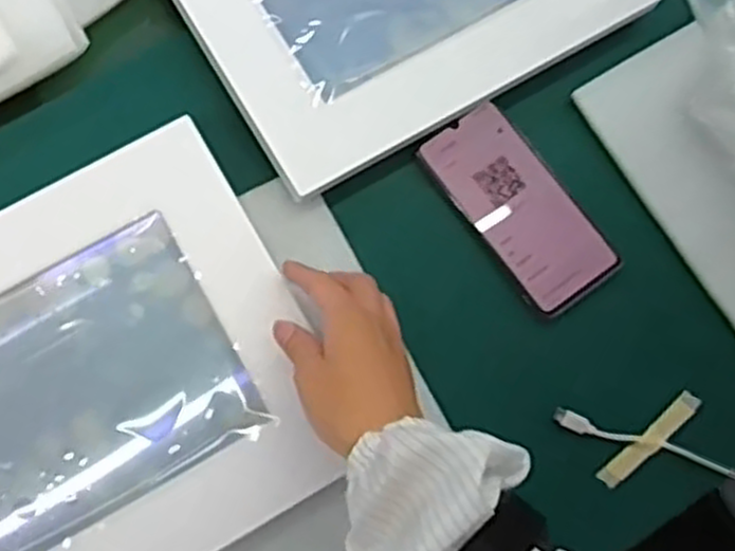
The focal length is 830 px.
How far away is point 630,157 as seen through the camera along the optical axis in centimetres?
64.9

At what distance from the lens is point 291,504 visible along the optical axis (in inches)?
20.24

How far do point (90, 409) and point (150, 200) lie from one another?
14.0cm

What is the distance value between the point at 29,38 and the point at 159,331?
0.214 m

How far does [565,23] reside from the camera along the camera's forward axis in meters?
0.590

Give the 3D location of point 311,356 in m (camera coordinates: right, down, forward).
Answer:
(-0.032, 0.044, 0.460)

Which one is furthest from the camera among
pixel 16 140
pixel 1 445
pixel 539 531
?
pixel 16 140

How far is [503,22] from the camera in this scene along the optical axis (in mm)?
587

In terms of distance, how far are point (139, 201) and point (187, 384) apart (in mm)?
125

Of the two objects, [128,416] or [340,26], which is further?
[340,26]

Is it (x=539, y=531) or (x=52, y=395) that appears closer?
(x=539, y=531)

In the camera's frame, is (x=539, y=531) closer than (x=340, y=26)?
Yes

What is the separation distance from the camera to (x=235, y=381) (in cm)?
51.4

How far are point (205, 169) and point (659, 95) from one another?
13.01 inches

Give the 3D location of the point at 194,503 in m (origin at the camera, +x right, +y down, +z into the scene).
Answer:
(-0.107, 0.138, 0.507)

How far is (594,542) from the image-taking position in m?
0.569

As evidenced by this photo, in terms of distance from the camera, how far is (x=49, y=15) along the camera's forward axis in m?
0.519

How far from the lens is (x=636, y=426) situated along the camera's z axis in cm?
59.3

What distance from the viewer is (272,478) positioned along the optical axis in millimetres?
514

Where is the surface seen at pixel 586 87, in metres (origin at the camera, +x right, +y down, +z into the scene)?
(0.153, -0.136, 0.617)

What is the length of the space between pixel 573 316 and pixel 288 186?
0.212m

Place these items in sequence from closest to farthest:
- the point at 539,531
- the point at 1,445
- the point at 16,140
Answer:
the point at 539,531, the point at 1,445, the point at 16,140

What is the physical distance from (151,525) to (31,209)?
0.699ft
